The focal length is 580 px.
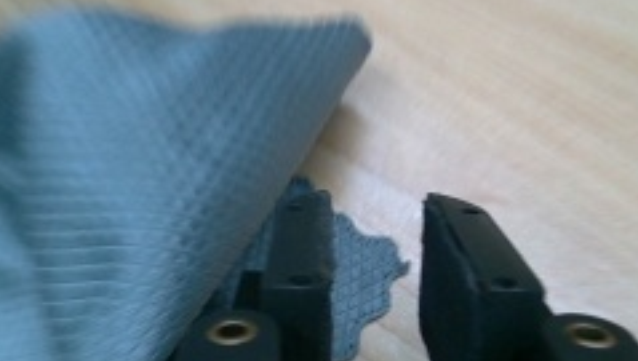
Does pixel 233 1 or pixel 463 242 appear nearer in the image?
pixel 463 242

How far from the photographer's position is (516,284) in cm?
7.3

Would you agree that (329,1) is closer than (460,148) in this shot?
No

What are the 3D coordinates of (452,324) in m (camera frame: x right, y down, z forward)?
(0.019, 0.020, 0.081)

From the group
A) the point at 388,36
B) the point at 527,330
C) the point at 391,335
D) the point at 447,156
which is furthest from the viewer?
the point at 388,36

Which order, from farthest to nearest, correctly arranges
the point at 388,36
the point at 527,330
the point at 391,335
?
the point at 388,36 → the point at 391,335 → the point at 527,330

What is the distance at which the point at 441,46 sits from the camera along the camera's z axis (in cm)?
18.2

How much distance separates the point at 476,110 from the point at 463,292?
0.331 ft

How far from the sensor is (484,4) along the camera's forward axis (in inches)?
7.49

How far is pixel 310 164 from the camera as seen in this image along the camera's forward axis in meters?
0.163

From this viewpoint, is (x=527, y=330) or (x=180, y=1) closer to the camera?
(x=527, y=330)

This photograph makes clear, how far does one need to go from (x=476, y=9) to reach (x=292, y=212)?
0.406ft

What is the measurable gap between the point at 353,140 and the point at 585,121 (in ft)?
0.216

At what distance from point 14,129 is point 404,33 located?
0.385 ft

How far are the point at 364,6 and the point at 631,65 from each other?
0.084 meters

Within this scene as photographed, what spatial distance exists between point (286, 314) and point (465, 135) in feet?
0.348

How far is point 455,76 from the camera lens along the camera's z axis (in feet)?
0.575

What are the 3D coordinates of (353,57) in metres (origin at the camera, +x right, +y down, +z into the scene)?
(0.009, -0.031, 0.149)

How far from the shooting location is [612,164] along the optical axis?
0.156 m

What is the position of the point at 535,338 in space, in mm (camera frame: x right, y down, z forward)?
(27, 20, 71)

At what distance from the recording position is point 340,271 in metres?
0.143

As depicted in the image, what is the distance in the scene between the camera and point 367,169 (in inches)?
6.31

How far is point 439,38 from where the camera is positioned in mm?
184
